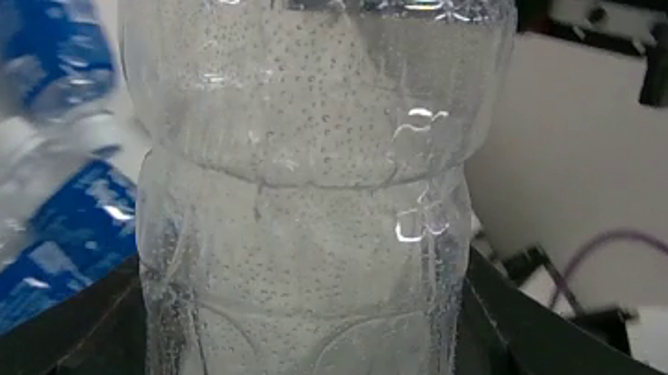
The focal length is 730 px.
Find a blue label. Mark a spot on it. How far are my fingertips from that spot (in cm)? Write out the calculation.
Where the fingertips would meet: pixel (306, 249), depth ≈ 14.9 cm
Blue label: pixel (47, 30), depth ≈ 41.4 cm
Forward = object depth - fingertip depth = 41.4 - 14.9 = 26.5 cm
Right of the fingertips ≈ -15.9 cm
Down from the fingertips ≈ -9.6 cm
Distance = sqrt(forward^2 + right^2 + down^2) = sqrt(26.5^2 + (-15.9)^2 + (-9.6)^2) = 32.4 cm
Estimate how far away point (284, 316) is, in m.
0.110
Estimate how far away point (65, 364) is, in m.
0.082
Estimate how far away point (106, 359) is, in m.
0.095
